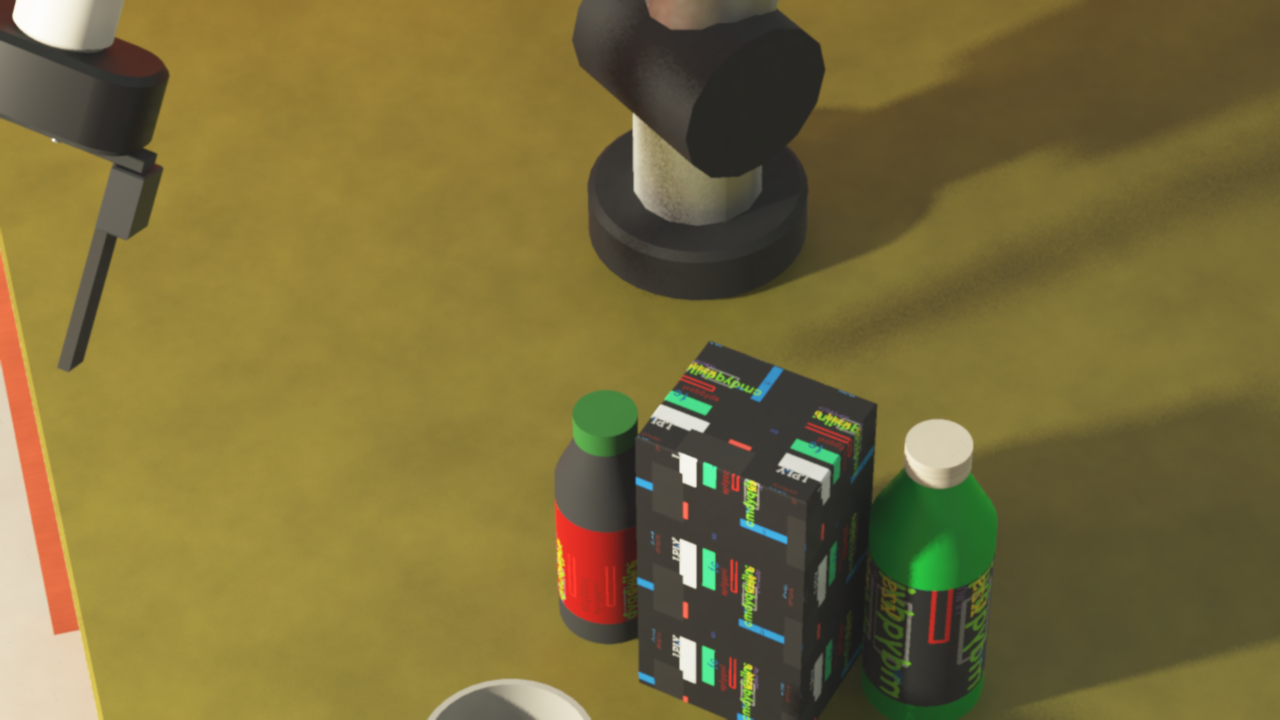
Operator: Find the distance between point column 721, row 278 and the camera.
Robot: 1.84m
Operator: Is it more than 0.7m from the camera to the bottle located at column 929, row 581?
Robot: yes
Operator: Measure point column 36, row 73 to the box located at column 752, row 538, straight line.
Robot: 0.37m
